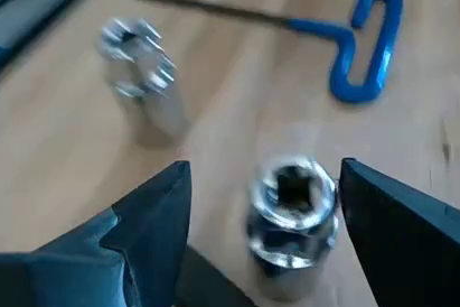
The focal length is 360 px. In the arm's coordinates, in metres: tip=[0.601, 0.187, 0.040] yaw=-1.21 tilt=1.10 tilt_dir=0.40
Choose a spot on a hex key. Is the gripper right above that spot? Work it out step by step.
Hex key: pixel (367, 57)
Going straight down, the gripper lands at: (270, 182)
Offset right in the picture ≈ 0.061 m
Offset up in the picture ≈ 0.100 m
Picture right, in the arm's axes = (cos(yaw), sin(yaw)) = (cos(-1.21), sin(-1.21)) = (0.353, -0.936)
Picture up, in the arm's axes = (-sin(yaw), cos(yaw)) = (0.936, 0.353)
Move = offset right × picture right + offset up × picture up = 0.061 × (0.353, -0.936) + 0.100 × (0.936, 0.353) = (0.115, -0.022) m
Goal = tip + move = (0.601, 0.187) + (0.115, -0.022) = (0.716, 0.165) m
Length of the move = √(0.115² + (-0.022)²) = 0.117 m
Lined up (within 0.02 m)? 0.117 ≥ 0.02, so no
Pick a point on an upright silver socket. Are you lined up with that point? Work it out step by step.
Upright silver socket: pixel (289, 204)
Going straight down, the gripper lands at: (270, 182)
Offset right in the picture ≈ 0.006 m
Offset up in the picture ≈ -0.004 m
Picture right, in the arm's axes = (cos(yaw), sin(yaw)) = (cos(-1.21), sin(-1.21)) = (0.353, -0.936)
Picture up, in the arm's axes = (-sin(yaw), cos(yaw)) = (0.936, 0.353)
Move = offset right × picture right + offset up × picture up = 0.006 × (0.353, -0.936) + (-0.004) × (0.936, 0.353) = (-0.002, -0.007) m
Goal = tip + move = (0.601, 0.187) + (-0.002, -0.007) = (0.599, 0.180) m
Length of the move = √((-0.002)² + (-0.007)²) = 0.007 m
Lined up (within 0.02 m)? 0.007 < 0.02, so yes
